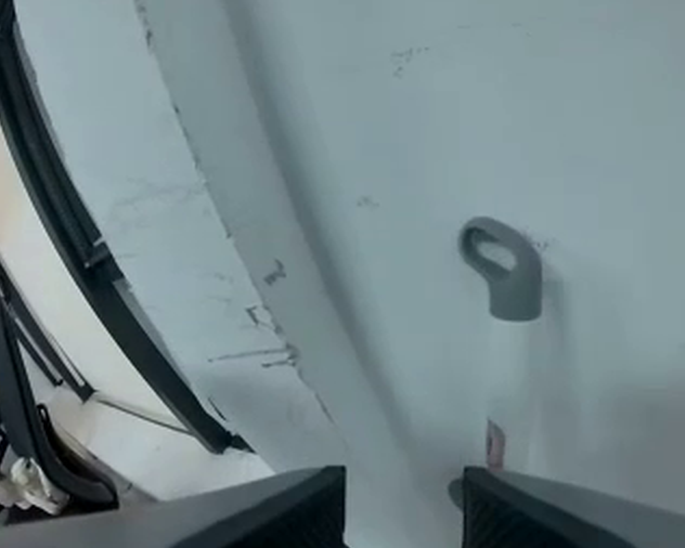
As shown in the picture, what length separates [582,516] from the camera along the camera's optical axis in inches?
2.04

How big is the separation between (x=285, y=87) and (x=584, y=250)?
0.144 metres

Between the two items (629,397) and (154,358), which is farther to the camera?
(154,358)

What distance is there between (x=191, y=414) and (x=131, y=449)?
2.347 ft

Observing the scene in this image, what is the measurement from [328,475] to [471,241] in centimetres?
10.8

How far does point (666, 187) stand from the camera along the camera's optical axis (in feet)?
0.281

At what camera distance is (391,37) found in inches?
4.29

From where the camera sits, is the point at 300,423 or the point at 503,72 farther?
the point at 300,423

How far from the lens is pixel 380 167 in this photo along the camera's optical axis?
136 mm

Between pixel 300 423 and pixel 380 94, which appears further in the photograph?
pixel 300 423

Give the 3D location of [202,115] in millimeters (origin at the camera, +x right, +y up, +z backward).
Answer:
(-57, 64, -125)

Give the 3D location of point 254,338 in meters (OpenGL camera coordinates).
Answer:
(-0.045, -0.033, -0.165)

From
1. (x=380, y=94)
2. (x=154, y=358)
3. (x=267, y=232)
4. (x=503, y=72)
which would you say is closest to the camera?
(x=503, y=72)

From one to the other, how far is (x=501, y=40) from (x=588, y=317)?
0.399 ft

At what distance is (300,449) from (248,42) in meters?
0.236

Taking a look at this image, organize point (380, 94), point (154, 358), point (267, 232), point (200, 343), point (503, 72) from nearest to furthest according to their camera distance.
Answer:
point (503, 72) → point (380, 94) → point (267, 232) → point (200, 343) → point (154, 358)

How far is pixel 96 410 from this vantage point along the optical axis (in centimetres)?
186.5

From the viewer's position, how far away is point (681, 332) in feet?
0.335

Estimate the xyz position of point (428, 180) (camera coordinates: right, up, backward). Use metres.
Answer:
(0.034, 0.039, -0.130)

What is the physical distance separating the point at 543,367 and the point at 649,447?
102 millimetres

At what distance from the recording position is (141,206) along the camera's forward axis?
149mm

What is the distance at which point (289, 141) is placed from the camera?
14.5 centimetres

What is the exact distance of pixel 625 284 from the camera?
0.109 m
